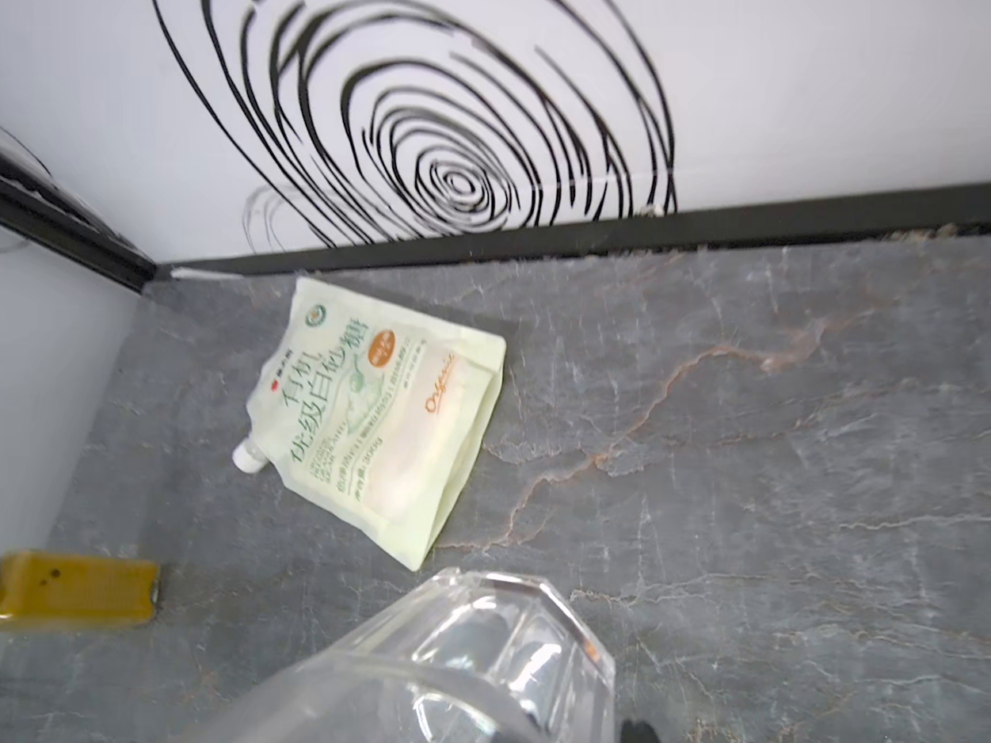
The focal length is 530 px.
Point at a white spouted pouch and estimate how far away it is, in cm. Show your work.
Location: (379, 421)
Edges: (328, 511), (411, 309)
Apparent span = √((411 − 328)² + (511 − 309)²) = 218 px
Physical span ≈ 13.5 cm
Distance from the camera = focal length × physical span / apparent span = 530 × 13.5 / 218 = 32.8 cm
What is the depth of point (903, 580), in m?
0.217
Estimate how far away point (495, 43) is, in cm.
26.6
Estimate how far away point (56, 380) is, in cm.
52.9
